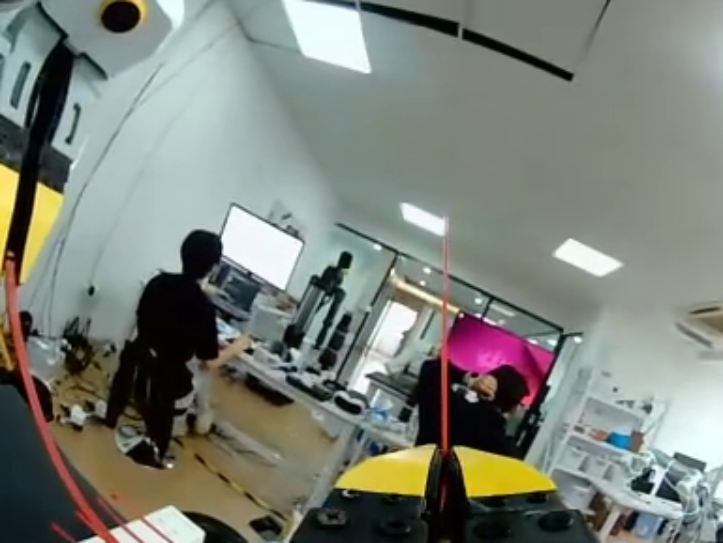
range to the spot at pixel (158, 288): 175.0 centimetres
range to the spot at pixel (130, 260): 274.2 centimetres
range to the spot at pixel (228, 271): 264.3 centimetres
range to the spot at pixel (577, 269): 362.2 centimetres
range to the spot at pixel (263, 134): 370.3 centimetres
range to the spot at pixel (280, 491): 212.6 centimetres
